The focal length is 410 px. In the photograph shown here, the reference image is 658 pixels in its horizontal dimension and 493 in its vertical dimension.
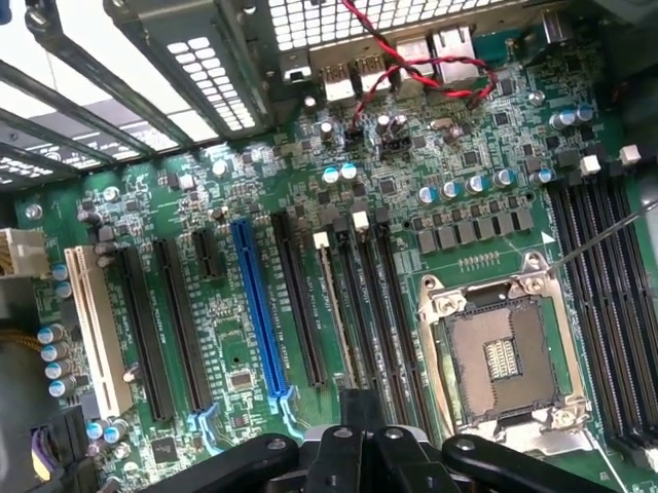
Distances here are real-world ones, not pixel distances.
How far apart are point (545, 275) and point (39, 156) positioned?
248mm

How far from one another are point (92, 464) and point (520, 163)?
273 mm

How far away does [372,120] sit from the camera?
211 mm

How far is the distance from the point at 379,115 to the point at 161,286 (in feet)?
0.472

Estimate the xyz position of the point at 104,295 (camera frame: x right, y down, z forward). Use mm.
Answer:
(-114, 22, 204)

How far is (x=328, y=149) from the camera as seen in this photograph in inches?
8.35

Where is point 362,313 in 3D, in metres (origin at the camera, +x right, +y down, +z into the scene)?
(0.017, 0.032, 0.206)

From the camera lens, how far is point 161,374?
0.681 feet

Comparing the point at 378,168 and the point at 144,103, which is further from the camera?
the point at 378,168

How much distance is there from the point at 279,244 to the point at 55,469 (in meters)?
0.135

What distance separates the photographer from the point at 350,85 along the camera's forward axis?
19.6 cm

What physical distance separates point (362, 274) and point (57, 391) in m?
0.165

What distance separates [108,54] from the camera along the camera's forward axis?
0.389 ft

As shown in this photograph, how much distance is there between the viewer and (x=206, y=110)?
0.168 metres

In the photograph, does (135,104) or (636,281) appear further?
(636,281)

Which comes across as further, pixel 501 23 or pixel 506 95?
pixel 506 95

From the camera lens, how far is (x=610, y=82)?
0.211 meters

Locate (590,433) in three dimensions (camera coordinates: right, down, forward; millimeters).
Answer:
(137, 96, 209)

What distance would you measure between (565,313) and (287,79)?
0.603 feet

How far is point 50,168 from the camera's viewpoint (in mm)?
194

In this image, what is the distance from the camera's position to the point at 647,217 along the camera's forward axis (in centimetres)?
21.0

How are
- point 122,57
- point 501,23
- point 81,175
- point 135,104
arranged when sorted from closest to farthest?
point 122,57 → point 135,104 → point 501,23 → point 81,175

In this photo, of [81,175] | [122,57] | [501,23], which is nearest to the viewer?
[122,57]
